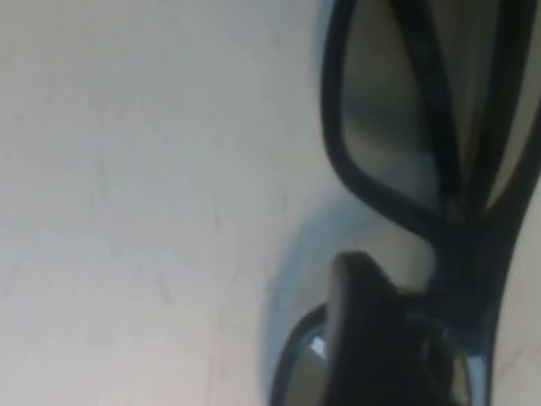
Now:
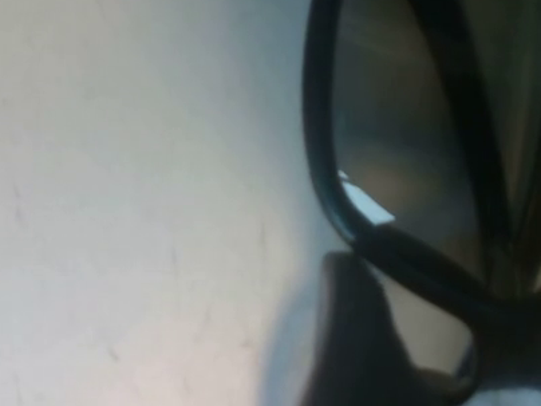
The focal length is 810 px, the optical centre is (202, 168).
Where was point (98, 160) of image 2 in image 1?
[170, 149]
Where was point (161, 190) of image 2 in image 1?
[215, 172]
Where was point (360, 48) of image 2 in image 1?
[362, 67]
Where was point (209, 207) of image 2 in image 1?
[250, 184]
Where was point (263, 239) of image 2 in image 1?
[289, 209]
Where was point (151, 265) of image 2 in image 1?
[205, 230]
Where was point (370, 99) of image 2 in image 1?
[368, 104]
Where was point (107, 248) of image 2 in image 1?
[173, 217]
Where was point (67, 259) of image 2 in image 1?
[142, 225]
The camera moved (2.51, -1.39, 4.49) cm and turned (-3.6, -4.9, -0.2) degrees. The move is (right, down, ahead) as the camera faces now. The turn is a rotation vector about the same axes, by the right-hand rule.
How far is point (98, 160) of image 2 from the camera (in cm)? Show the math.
Same point in image 1: (170, 149)
Lens distortion: small
Without the rotation = (170, 149) rotated by (3.6, 4.9, 0.2) degrees = (240, 98)
Disparity in x = 240 - 98 = 142 px
Pixels from centre = 240 - 202 = 38 px
Depth = (focal length * move right - pixels from centre * move ahead) / disparity = (810 * 2.51 - 38 * 4.49) / 142 = (2033.1 - 170.62) / 142 = 1862.48 / 142 = 13.1 cm
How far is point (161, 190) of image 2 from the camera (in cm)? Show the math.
Same point in image 1: (215, 172)
Lens distortion: small
Without the rotation = (215, 172) rotated by (3.6, 4.9, 0.2) degrees = (285, 121)
Disparity in x = 285 - 161 = 124 px
Pixels from centre = 285 - 202 = 83 px
Depth = (focal length * move right - pixels from centre * move ahead) / disparity = (810 * 2.51 - 83 * 4.49) / 124 = (2033.1 - 372.67) / 124 = 1660.43 / 124 = 13.4 cm
